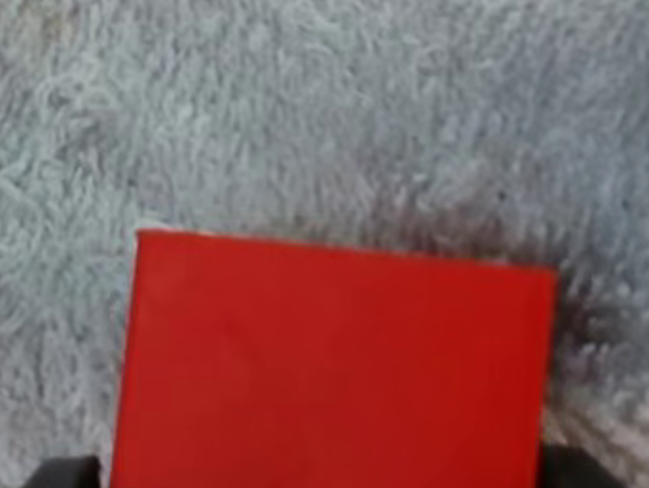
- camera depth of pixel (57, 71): 157 mm
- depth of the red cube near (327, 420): 111 mm
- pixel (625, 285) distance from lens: 143 mm
